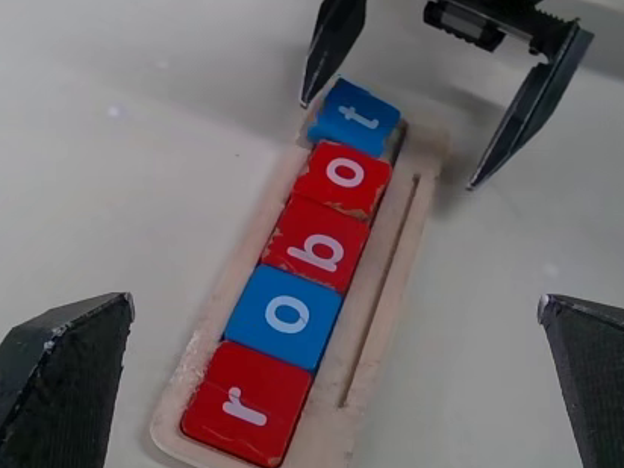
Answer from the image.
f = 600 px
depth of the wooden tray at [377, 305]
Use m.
Roughly 0.209 metres.
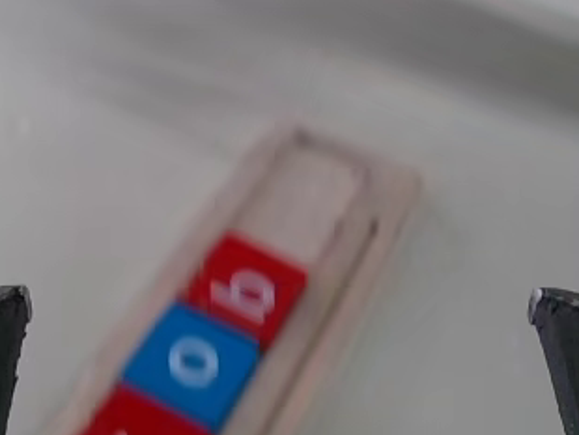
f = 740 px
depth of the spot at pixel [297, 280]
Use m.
Roughly 0.234 metres.
